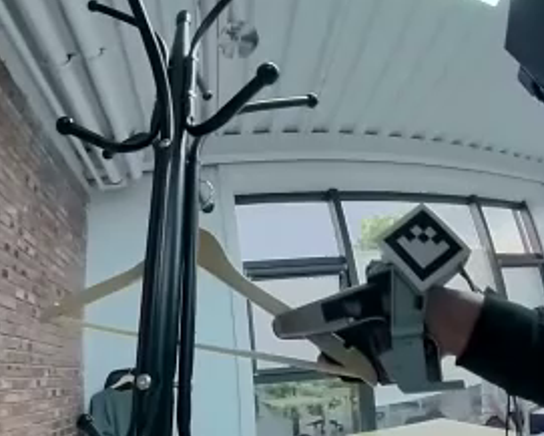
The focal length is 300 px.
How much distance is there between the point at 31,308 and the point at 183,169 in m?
1.33

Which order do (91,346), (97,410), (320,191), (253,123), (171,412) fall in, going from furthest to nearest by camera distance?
(320,191), (253,123), (91,346), (97,410), (171,412)

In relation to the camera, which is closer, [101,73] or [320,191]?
[101,73]

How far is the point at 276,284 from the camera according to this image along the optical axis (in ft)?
7.91

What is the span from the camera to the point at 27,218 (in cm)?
116.1

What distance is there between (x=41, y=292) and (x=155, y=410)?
4.845 feet

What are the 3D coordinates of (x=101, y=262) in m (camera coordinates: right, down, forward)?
(-1.211, 0.272, 1.939)

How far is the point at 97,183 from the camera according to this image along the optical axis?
2148 millimetres

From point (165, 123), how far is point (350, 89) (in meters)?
2.36

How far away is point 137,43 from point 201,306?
1711 mm

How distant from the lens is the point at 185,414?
0.20 meters

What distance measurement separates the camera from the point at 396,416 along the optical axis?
7.060ft

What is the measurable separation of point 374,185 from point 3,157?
2.83 metres

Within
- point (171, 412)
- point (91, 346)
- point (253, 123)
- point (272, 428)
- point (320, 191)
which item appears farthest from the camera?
point (320, 191)

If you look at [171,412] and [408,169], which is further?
[408,169]

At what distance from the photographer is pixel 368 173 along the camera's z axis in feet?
9.54

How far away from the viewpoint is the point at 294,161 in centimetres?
273.0

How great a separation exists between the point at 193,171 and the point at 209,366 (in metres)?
1.77

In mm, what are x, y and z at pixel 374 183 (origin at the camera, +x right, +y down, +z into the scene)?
(929, -325, 2952)

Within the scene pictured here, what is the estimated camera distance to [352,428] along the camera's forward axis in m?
2.04

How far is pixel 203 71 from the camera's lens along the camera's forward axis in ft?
6.50

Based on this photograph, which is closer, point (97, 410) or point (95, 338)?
point (97, 410)

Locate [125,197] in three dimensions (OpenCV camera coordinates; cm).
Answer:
(-111.9, -20.5, 223.9)
